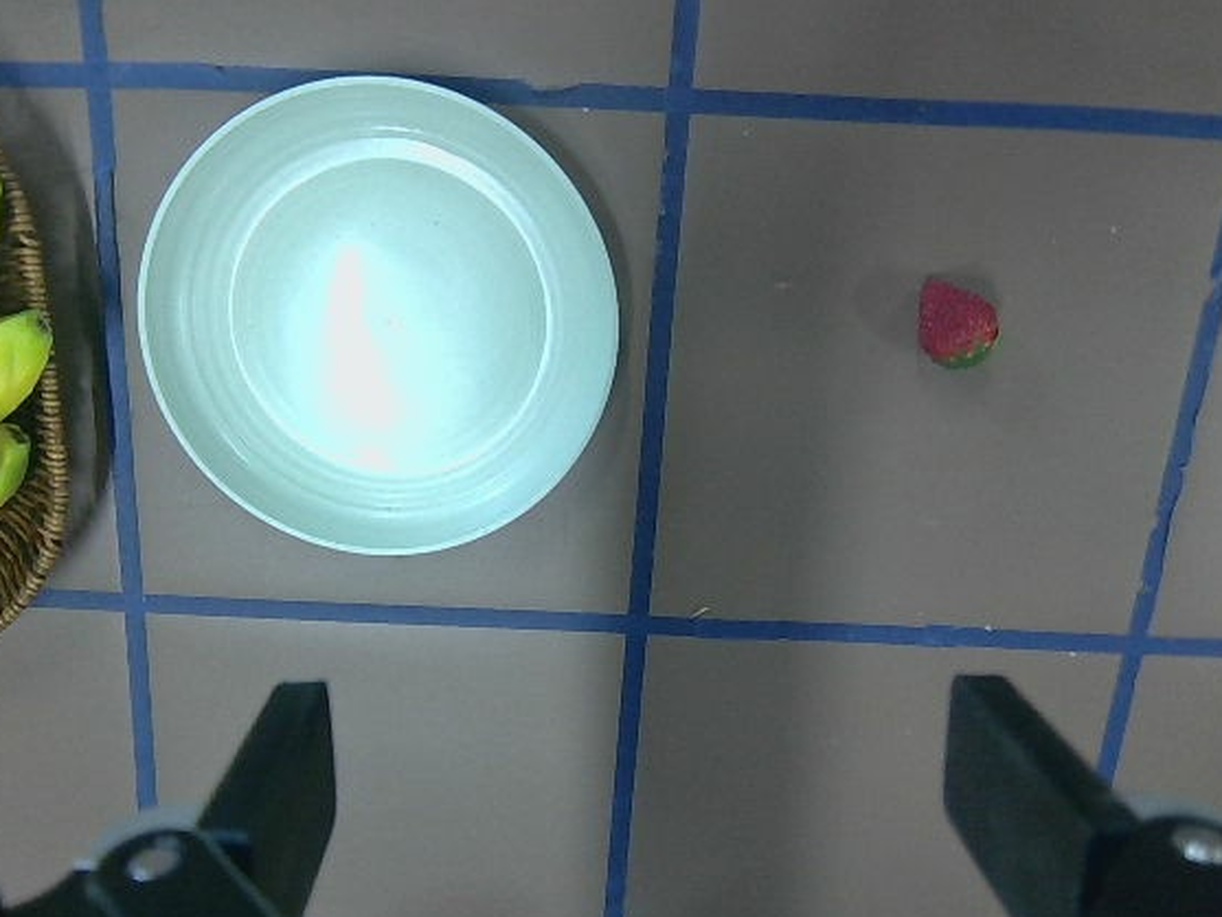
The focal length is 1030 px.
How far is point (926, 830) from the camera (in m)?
0.52
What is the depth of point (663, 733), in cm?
50.3
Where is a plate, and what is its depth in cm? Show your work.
Position in the image: (378, 306)
Opposite edges: (139, 315), (617, 315)
Apparent size = 617 - 139 = 478 px
Actual size ~ 19.7 cm
Depth = focal length * actual size / apparent size = 1030 * 19.7 / 478 = 42.4 cm
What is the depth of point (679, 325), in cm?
44.7
